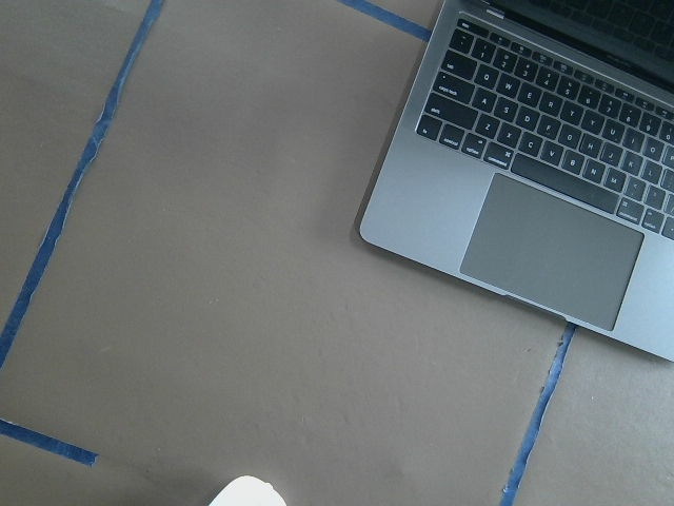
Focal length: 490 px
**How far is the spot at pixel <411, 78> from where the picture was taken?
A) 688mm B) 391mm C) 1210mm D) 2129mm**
B

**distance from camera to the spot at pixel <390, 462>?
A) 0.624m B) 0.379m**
B

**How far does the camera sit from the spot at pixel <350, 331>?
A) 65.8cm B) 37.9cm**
B

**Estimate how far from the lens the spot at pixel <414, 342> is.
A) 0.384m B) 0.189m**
A

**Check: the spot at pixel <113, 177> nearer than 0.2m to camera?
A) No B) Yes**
A

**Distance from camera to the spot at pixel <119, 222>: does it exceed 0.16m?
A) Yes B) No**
A

